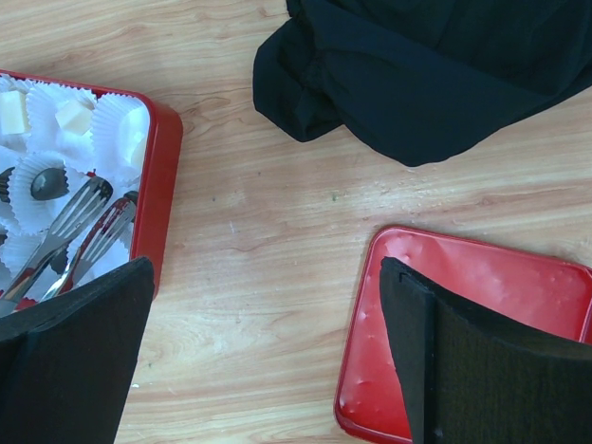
- In the camera image, with column numbers increasing rightward, does the red lid at (490, 292) have a larger or smaller column number than the gripper?
- Larger.
- Which edge of the photo, right or left, is the red lid at (490, 292) farther from?
- Left.
